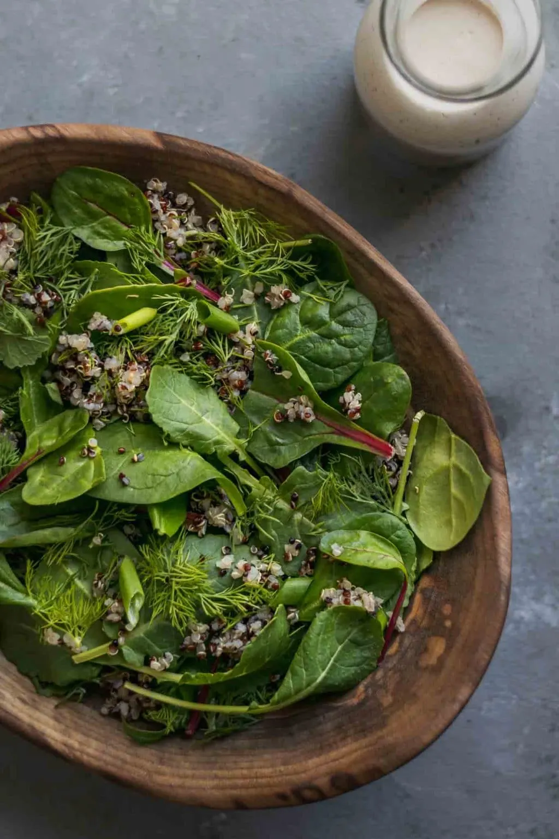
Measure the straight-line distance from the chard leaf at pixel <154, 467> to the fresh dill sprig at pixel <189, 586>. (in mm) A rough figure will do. ~50 millimeters
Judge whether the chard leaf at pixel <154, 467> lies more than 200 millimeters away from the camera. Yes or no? Yes
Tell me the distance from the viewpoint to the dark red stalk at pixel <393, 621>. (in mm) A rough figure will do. ~488 millimeters
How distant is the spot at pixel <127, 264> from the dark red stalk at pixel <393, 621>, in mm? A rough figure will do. ~184 millimeters
